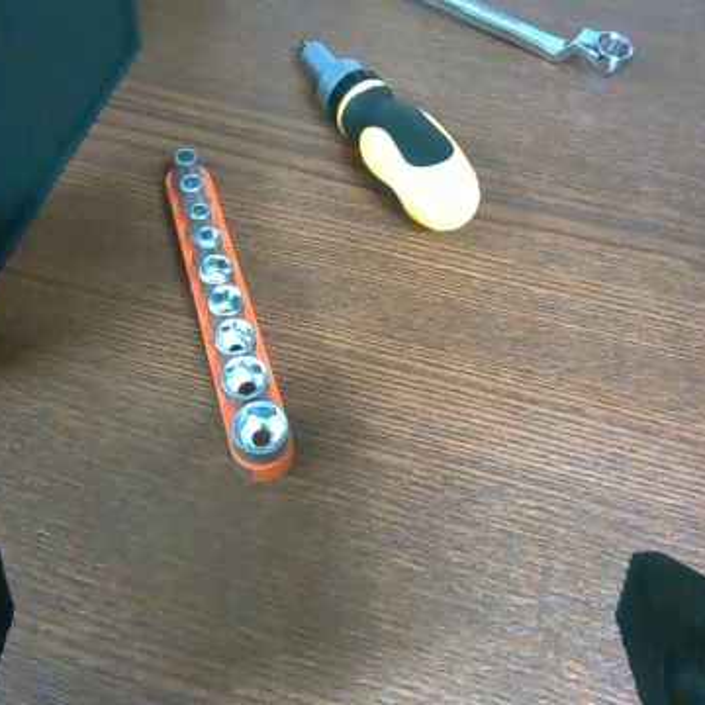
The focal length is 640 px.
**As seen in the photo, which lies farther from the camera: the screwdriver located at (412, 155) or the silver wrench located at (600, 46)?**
I think the silver wrench.

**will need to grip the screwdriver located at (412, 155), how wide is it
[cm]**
2.5 cm, roughly.

